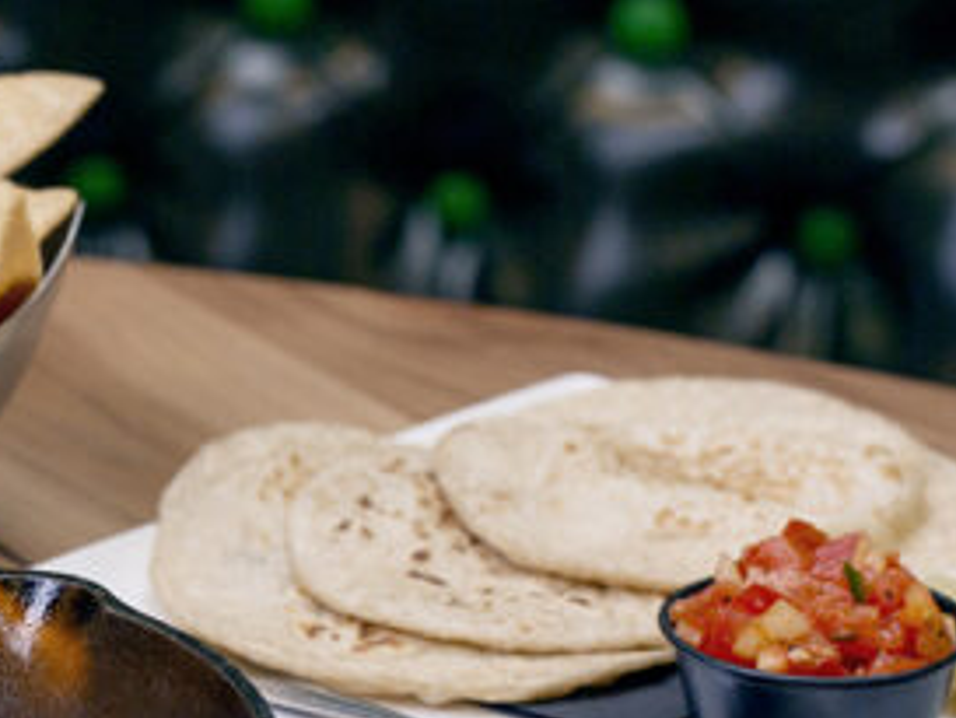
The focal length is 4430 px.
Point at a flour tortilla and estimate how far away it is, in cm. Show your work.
Position in the image: (281, 618)
Endpoints: (162, 499), (558, 695)
Apparent size = √((558 - 162)² + (695 - 499)²) = 442 px
Real size ≈ 8.3 cm
Distance = focal length × real size / apparent size = 4430 × 8.3 / 442 = 83.2 cm
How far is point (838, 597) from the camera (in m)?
0.753
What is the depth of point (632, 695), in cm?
78.6
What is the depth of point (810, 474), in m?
0.873
